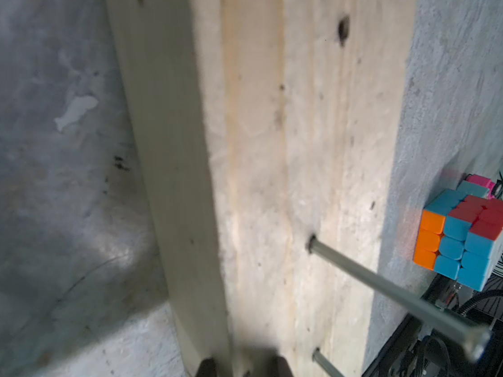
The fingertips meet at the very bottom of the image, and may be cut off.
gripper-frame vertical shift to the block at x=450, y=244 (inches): down by 2.4
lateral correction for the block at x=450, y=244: right
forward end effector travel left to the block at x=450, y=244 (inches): 5.9
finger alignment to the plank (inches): right by 0.1, up by 3.6
